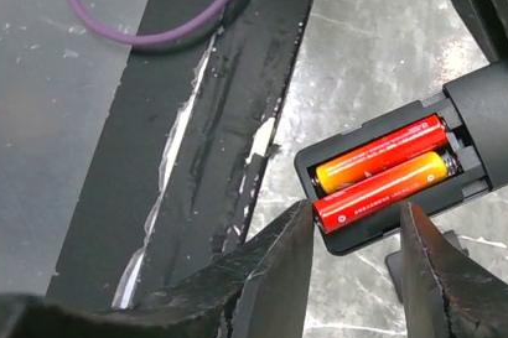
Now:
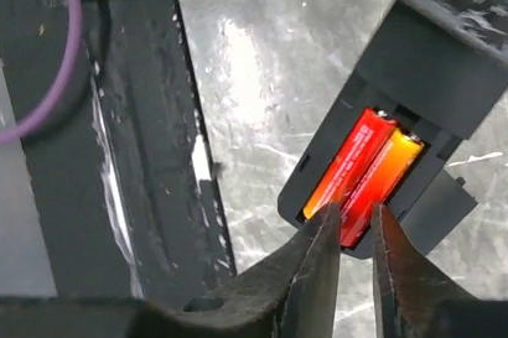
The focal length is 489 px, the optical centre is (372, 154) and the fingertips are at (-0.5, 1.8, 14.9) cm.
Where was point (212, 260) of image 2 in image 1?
[228, 223]
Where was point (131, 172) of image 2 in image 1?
[202, 119]
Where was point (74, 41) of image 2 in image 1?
[219, 3]
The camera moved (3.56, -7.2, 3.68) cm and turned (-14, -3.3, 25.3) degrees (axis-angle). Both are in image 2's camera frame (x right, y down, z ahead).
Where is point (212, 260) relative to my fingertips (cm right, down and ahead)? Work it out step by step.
Match in image 1: (228, 223)
Lens distortion: small
Corrected for the turn = (228, 223) rotated by (14, 3.3, -25.3) degrees = (276, 154)
Disparity in y = 154 - 260 = -106 px
Pixels from centre = 154 - 154 = 0 px
Depth = (focal length · move down - pixels from centre · move ahead) / disparity = (489 · (-7.2) - 0 · 3.68) / (-106) = (-3520.8 - 0) / (-106) = -3520.8 / (-106) = 33.2 cm
Right of the camera = (x - centre x) · depth / focal length = (212 - 372) · 33.2 / 489 = -10.9 cm
Down from the camera = (y - centre y) · depth / focal length = (260 - 154) · 33.2 / 489 = 7.2 cm
From the fingertips = (right, down, depth) - fingertips = (-10.9, 7.2, 33.2) - (-0.5, 1.8, 14.9) = (-10.4, 5.4, 18.3) cm
If I closed now, would that point be between the fingertips? no
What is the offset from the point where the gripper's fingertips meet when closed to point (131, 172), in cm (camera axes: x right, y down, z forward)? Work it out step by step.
Match in image 1: (202, 119)
Lens distortion: small
Corrected for the turn = (202, 119) rotated by (14, 3.3, -25.3) degrees = (203, 73)
Disparity in y = 73 - 172 = -99 px
Pixels from centre = 73 - 154 = -81 px
Depth = (focal length · move down - pixels from centre · move ahead) / disparity = (489 · (-7.2) - (-81) · 3.68) / (-99) = (-3520.8 - (-298.08)) / (-99) = -3222.72 / (-99) = 32.6 cm
Right of the camera = (x - centre x) · depth / focal length = (131 - 372) · 32.6 / 489 = -16.1 cm
Down from the camera = (y - centre y) · depth / focal length = (172 - 154) · 32.6 / 489 = 1.2 cm
From the fingertips = (right, down, depth) - fingertips = (-16.1, 1.2, 32.6) - (-0.5, 1.8, 14.9) = (-15.6, -0.6, 17.7) cm
If I closed now, would that point be between the fingertips? no
